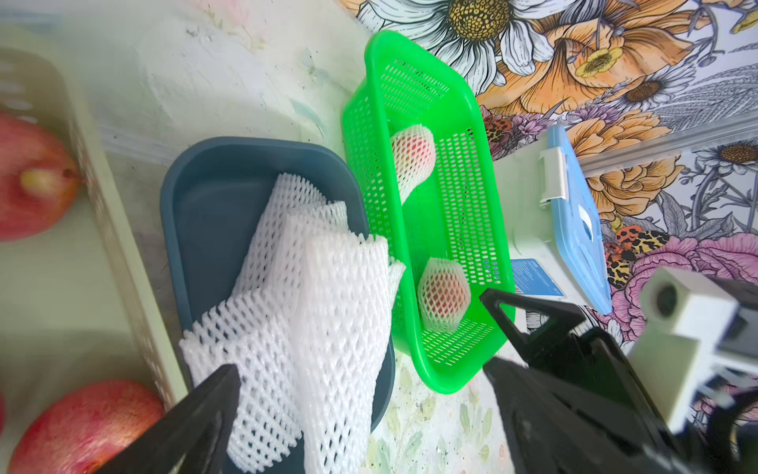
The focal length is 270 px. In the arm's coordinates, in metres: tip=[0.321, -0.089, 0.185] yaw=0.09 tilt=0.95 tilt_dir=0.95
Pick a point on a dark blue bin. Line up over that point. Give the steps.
Dark blue bin: at (219, 180)
Going straight down, the gripper lands at: (272, 343)
Error right in the picture ≈ -0.018 m
Error up in the picture ≈ 0.117 m
Picture right, in the arm's axes = (cos(yaw), sin(yaw)) = (cos(0.09), sin(0.09)) = (0.996, 0.090)
Picture up, in the arm's axes = (-sin(yaw), cos(yaw)) = (-0.090, 0.996)
Move = error right × picture right + error up × picture up = -0.018 × (0.996, 0.090) + 0.117 × (-0.090, 0.996) = (-0.028, 0.115) m
New position = tip + move = (0.321, -0.089) + (-0.028, 0.115) = (0.293, 0.026) m
Distance to move = √((-0.028)² + 0.115²) = 0.118 m
Lined up before moving (within 0.02 m)? 0.118 ≥ 0.02, so no
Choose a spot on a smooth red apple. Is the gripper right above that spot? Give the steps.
Smooth red apple: at (101, 417)
Going straight down, the gripper lands at: (272, 343)
Error right in the picture ≈ -0.070 m
Error up in the picture ≈ -0.030 m
Picture right, in the arm's axes = (cos(yaw), sin(yaw)) = (cos(0.09), sin(0.09)) = (0.996, 0.090)
Picture up, in the arm's axes = (-sin(yaw), cos(yaw)) = (-0.090, 0.996)
Move = error right × picture right + error up × picture up = -0.070 × (0.996, 0.090) + (-0.030) × (-0.090, 0.996) = (-0.067, -0.036) m
New position = tip + move = (0.321, -0.089) + (-0.067, -0.036) = (0.254, -0.125) m
Distance to move = √((-0.067)² + (-0.036)²) = 0.076 m
Lined up (within 0.02 m)? 0.076 ≥ 0.02, so no
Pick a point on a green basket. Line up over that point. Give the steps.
Green basket: at (446, 222)
Going straight down, the gripper lands at: (272, 343)
Error right in the picture ≈ 0.345 m
Error up in the picture ≈ 0.136 m
Picture right, in the arm's axes = (cos(yaw), sin(yaw)) = (cos(0.09), sin(0.09)) = (0.996, 0.090)
Picture up, in the arm's axes = (-sin(yaw), cos(yaw)) = (-0.090, 0.996)
Move = error right × picture right + error up × picture up = 0.345 × (0.996, 0.090) + 0.136 × (-0.090, 0.996) = (0.331, 0.167) m
New position = tip + move = (0.321, -0.089) + (0.331, 0.167) = (0.652, 0.078) m
Distance to move = √(0.331² + 0.167²) = 0.371 m
Lined up before moving (within 0.02 m)? 0.371 ≥ 0.02, so no
